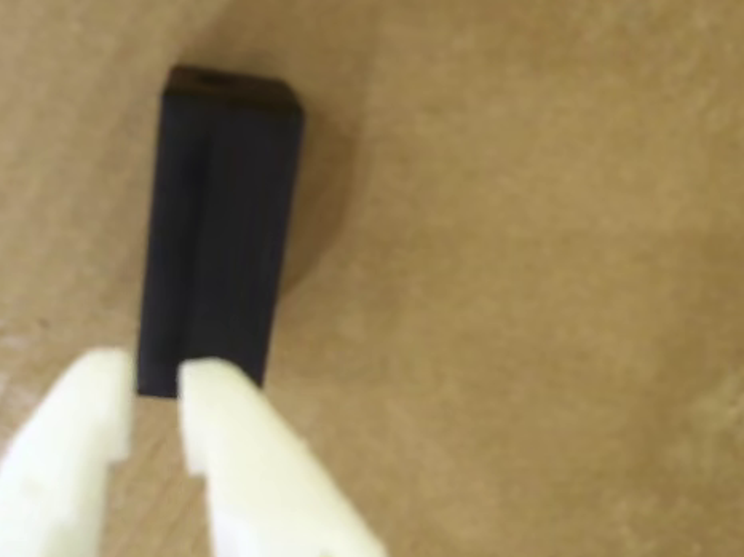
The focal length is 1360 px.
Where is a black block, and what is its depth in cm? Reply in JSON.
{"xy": [229, 144], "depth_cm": 12.4}
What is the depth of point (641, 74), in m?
0.14
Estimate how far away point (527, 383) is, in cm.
15.6
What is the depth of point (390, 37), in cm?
14.0
